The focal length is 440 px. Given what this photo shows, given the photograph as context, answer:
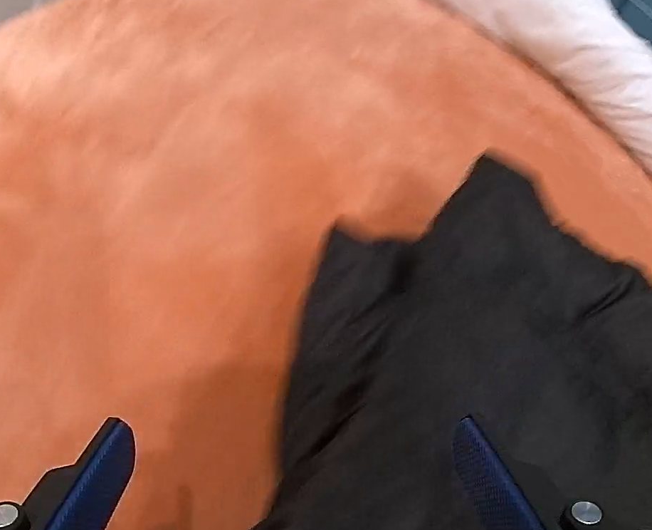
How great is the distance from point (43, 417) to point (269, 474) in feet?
0.34

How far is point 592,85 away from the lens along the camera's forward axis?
70.1cm

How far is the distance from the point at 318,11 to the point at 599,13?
0.62 meters

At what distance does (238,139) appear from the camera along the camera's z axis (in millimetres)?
290

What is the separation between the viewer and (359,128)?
1.160 ft

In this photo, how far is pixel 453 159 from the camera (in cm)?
38.7

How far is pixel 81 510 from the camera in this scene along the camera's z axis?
0.226ft

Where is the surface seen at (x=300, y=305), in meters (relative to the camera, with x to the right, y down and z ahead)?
(-0.013, 0.021, 0.231)

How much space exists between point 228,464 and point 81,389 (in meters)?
0.07

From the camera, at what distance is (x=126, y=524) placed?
0.467ft

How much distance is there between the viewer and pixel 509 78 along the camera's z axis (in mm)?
634

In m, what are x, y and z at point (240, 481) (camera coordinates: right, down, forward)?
(-0.036, 0.093, 0.170)

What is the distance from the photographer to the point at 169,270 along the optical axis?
216mm

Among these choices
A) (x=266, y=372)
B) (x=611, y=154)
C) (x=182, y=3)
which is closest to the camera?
(x=266, y=372)

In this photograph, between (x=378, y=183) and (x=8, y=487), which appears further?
(x=378, y=183)

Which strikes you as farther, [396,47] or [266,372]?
[396,47]

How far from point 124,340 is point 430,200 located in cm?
24.0

